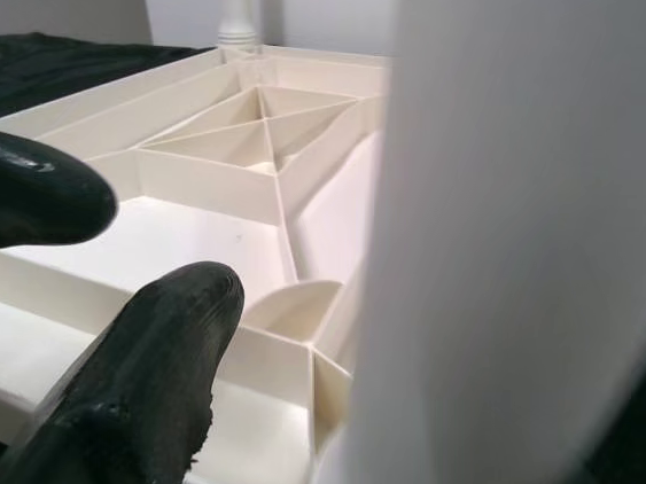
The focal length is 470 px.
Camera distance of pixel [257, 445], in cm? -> Around 13.5 cm
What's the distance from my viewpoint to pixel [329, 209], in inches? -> Around 10.8 in
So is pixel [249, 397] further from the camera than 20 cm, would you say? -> No
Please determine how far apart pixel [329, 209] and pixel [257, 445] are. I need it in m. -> Around 0.162 m
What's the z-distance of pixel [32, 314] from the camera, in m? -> Around 0.179 m
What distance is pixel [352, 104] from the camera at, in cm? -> Around 36.9 cm
